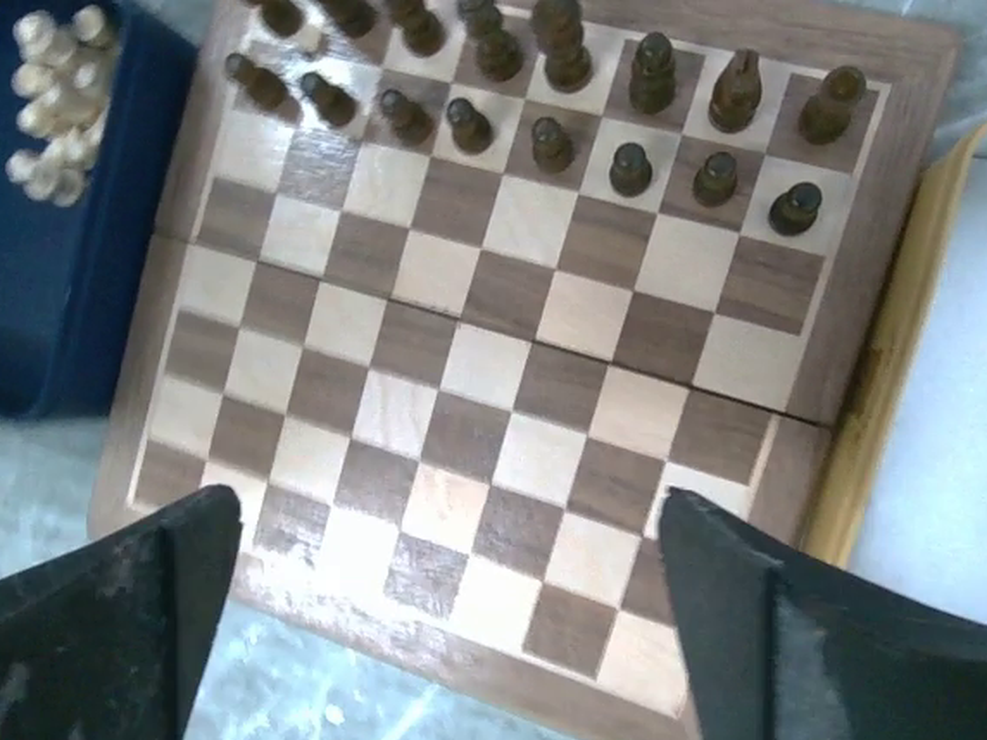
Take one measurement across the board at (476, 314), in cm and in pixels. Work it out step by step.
True size ~ 28.3 cm
Endpoints: (163, 210), (825, 430)
Apparent size = sqrt((825 - 163)**2 + (430 - 210)**2) = 698 px
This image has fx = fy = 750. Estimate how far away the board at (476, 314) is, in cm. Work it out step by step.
Distance = focal length * true size / apparent size = 750 * 28.3 / 698 = 30.4 cm
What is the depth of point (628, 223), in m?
0.28
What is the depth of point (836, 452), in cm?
27.3
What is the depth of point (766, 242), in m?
0.27
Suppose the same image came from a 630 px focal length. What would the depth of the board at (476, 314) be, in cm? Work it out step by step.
Distance = focal length * true size / apparent size = 630 * 28.3 / 698 = 25.5 cm
